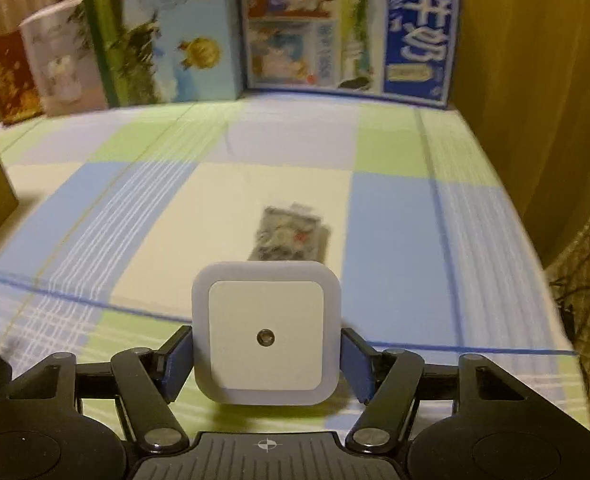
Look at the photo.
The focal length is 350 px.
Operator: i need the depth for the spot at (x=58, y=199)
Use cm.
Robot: Roughly 29.7 centimetres
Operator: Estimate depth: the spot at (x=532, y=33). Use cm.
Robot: Roughly 41.1 centimetres
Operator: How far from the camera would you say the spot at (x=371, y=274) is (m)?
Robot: Roughly 0.228 metres
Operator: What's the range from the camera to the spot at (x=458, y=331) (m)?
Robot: Roughly 0.194 metres
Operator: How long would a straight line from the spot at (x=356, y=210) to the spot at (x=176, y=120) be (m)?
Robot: Roughly 0.272 metres
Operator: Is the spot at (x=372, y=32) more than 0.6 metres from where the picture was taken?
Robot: No
